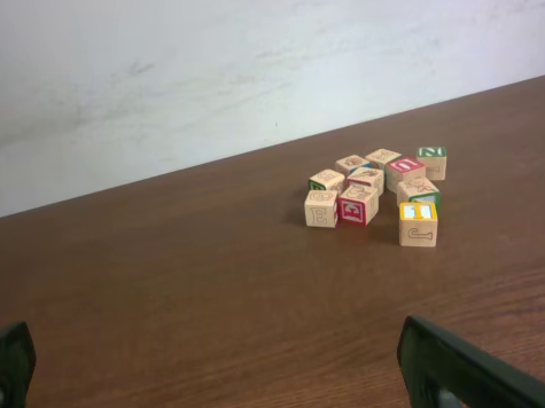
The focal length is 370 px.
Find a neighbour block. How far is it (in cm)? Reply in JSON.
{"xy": [418, 212], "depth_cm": 34.2}
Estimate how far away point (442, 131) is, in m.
0.537
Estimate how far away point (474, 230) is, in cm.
34.9
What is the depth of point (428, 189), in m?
0.368
